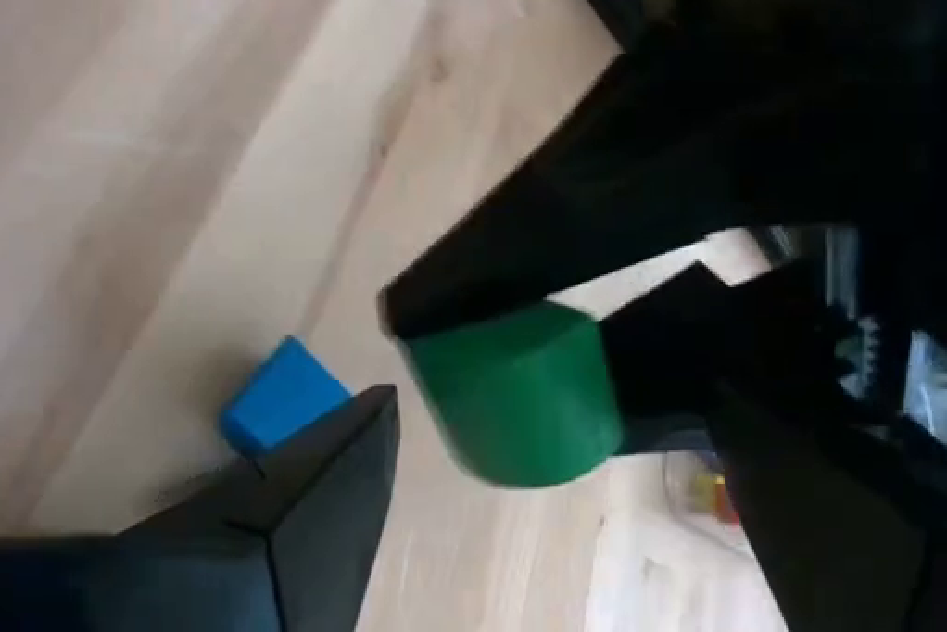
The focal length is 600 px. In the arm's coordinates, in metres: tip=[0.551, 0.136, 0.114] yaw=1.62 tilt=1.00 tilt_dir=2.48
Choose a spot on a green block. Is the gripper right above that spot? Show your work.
Green block: at (516, 395)
Spot straight below the gripper: (552, 402)
Error right in the picture ≈ -0.014 m
Error up in the picture ≈ 0.000 m
Picture right, in the arm's axes = (cos(yaw), sin(yaw)) = (cos(1.62), sin(1.62)) = (-0.049, 0.999)
Picture up, in the arm's axes = (-sin(yaw), cos(yaw)) = (-0.999, -0.049)
Move = error right · picture right + error up · picture up = -0.014 · (-0.049, 0.999) + 0.000 · (-0.999, -0.049) = (0.001, -0.014) m
Goal = tip + move = (0.551, 0.136) + (0.001, -0.014) = (0.552, 0.122) m
Distance to move = √(0.001² + (-0.014)²) = 0.014 m
Lined up (within 0.02 m)? 0.014 < 0.02, so yes
